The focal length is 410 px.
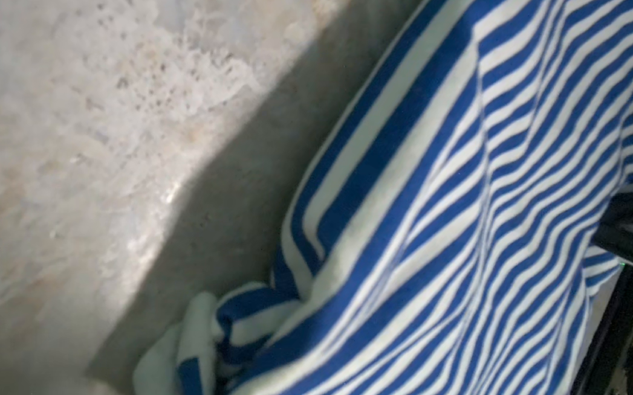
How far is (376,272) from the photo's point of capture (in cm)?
9.3

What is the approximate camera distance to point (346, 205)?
9.1 cm

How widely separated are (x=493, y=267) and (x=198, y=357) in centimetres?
13.7

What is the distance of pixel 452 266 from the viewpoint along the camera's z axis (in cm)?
14.0

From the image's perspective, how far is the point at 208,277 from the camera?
0.087 m

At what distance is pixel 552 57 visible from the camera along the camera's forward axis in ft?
0.543

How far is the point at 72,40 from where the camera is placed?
0.058m

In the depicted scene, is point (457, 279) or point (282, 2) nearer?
point (282, 2)

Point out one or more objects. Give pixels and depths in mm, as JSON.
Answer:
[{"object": "striped cloth", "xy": [459, 215], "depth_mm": 135}]

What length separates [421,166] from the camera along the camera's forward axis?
98mm

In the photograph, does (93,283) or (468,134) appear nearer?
(93,283)

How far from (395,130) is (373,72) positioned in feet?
0.061

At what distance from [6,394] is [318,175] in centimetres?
7.3

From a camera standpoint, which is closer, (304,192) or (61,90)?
(61,90)

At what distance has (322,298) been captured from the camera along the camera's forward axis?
86mm

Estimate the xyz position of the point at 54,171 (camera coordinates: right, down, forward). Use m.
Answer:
(-0.043, -0.004, 0.060)

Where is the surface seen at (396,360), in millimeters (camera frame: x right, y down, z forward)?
(22, 46, 134)

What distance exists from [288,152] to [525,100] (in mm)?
91
